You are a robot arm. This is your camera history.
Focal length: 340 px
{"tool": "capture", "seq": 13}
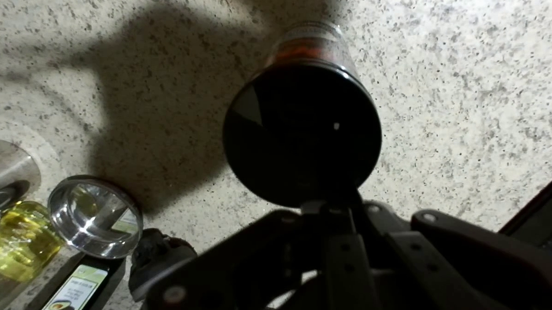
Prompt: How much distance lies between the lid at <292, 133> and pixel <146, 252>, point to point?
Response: 35.8cm.

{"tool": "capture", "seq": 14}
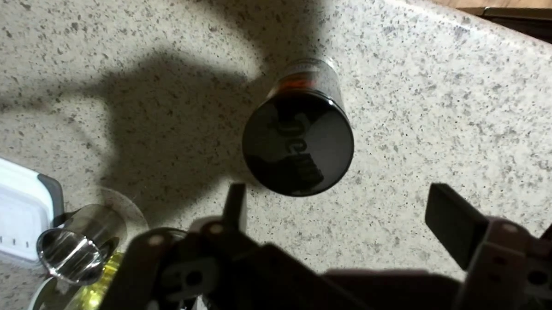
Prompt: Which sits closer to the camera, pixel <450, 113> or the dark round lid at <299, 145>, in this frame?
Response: The dark round lid at <299, 145>.

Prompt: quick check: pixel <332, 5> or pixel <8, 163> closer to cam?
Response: Pixel <332, 5>.

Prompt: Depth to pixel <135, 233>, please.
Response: 55.7cm.

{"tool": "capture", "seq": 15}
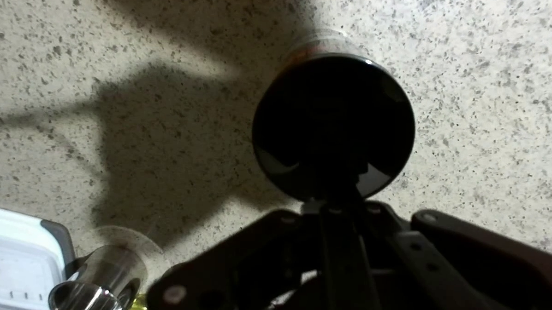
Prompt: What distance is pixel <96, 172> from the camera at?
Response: 43.6cm.

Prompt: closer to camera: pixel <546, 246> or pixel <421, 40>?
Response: Pixel <421, 40>.

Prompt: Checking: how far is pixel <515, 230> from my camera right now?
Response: 41.8cm.

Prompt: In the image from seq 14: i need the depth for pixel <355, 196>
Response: 48.2cm.

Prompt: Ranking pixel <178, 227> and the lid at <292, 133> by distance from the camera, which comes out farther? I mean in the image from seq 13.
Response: Pixel <178, 227>.

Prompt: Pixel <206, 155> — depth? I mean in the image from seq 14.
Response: 48.3cm.

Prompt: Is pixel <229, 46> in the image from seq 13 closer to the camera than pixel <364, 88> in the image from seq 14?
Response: Yep.

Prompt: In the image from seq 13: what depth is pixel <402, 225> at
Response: 12.1cm.

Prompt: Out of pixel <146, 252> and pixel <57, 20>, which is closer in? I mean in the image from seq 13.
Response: Pixel <57, 20>.

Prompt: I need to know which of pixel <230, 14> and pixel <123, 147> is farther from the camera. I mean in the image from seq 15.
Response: Pixel <123, 147>.

